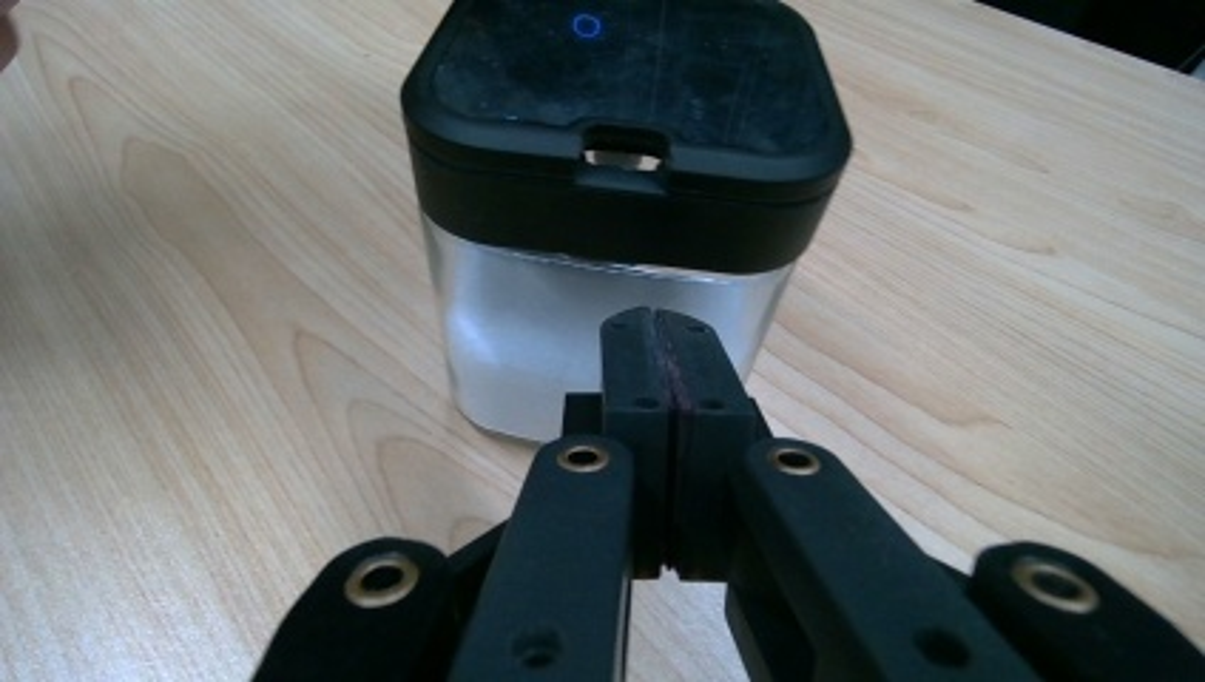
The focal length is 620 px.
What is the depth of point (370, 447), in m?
0.150
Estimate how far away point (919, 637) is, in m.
0.050
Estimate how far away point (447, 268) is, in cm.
11.4
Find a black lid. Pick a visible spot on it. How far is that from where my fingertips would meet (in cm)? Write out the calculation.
Where the fingertips would meet: pixel (649, 388), depth ≈ 11.2 cm
Black lid: pixel (564, 92), depth ≈ 9.7 cm
Ahead = object depth - fingertip depth = 9.7 - 11.2 = -1.5 cm
Right of the fingertips ≈ -1.5 cm
Down from the fingertips ≈ -4.8 cm
Total distance = sqrt(ahead^2 + right^2 + down^2) = sqrt((-1.5)^2 + (-1.5)^2 + (-4.8)^2) = 5.2 cm
